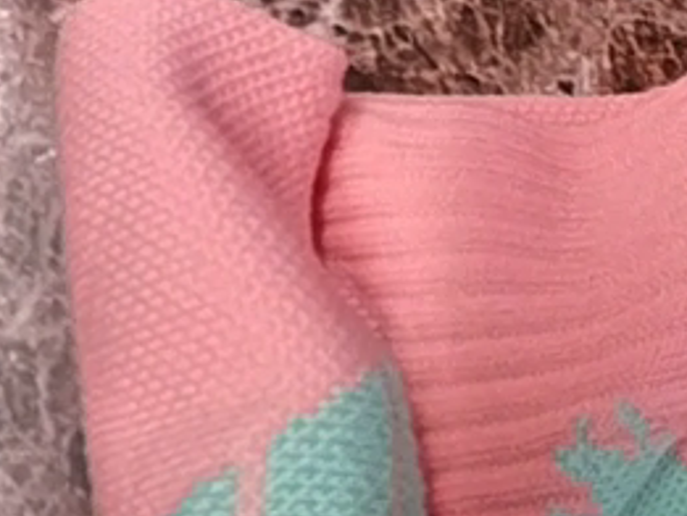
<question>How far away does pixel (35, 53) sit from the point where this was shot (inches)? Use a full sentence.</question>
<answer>The estimated depth of pixel (35, 53) from the camera is 4.7 in.</answer>
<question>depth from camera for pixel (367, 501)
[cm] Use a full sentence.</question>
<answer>The distance from the camera to pixel (367, 501) is 6.8 cm.</answer>
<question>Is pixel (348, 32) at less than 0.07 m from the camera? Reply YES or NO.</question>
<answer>NO</answer>
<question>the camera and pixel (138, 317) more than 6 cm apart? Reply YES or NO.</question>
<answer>YES</answer>
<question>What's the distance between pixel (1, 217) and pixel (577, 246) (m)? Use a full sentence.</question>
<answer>The vector from pixel (1, 217) to pixel (577, 246) has a length of 0.073 m.</answer>
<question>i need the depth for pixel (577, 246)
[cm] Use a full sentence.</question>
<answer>Along the camera's viewing axis, pixel (577, 246) is 10.1 cm out.</answer>
